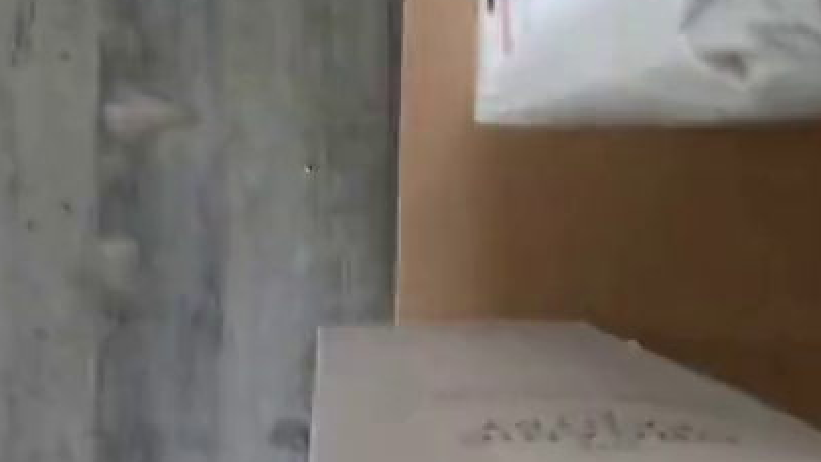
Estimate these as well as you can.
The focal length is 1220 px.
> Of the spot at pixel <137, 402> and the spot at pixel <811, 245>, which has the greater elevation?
The spot at pixel <811, 245> is higher.
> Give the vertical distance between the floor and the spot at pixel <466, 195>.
Its height is 7.0 centimetres.
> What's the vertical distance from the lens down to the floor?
The camera is at 39.3 centimetres.
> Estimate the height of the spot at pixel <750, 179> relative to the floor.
Its height is 7.2 centimetres.
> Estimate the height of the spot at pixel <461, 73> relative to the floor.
Its height is 7.1 centimetres.
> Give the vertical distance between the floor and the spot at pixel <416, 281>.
It's 6.9 centimetres up.
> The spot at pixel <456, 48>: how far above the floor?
It's 7.1 centimetres up.
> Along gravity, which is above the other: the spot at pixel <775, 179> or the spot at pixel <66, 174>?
It's the spot at pixel <775, 179>.
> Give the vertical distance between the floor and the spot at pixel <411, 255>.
It's 6.9 centimetres up.
